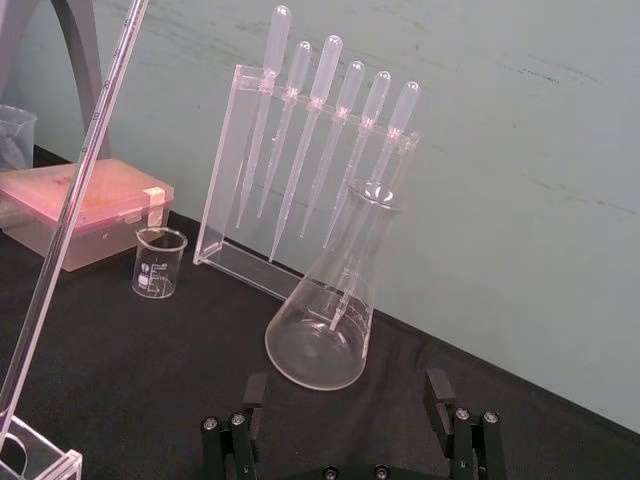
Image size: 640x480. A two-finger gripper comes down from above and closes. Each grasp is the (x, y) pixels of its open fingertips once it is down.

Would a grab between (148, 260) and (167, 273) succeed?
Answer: No

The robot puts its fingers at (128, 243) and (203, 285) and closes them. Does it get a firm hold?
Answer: Yes

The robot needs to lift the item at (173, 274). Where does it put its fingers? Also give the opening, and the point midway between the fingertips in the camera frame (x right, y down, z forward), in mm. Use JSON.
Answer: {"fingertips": [[118, 262], [193, 271]], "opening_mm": 60, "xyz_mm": [-142, 18, 335]}

